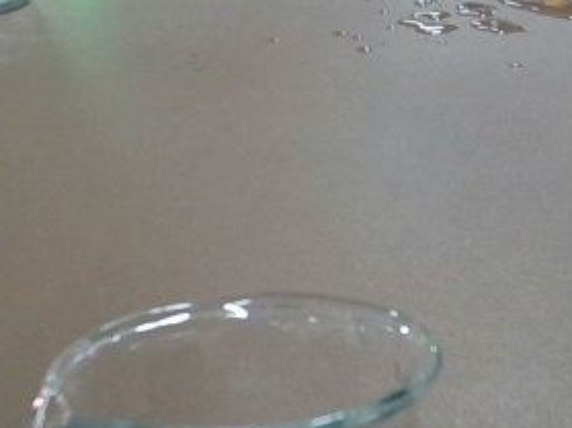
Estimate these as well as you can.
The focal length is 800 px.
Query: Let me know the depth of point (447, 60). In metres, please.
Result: Around 0.429 metres.
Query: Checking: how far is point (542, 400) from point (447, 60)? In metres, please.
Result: Around 0.267 metres.
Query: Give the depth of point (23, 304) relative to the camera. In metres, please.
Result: Around 0.244 metres.
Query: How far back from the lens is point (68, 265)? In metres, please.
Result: Around 0.262 metres.
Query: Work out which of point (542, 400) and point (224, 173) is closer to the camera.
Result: Point (542, 400).
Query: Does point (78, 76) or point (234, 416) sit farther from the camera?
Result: Point (78, 76).
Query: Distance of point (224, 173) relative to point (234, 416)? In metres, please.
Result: Around 0.141 metres.
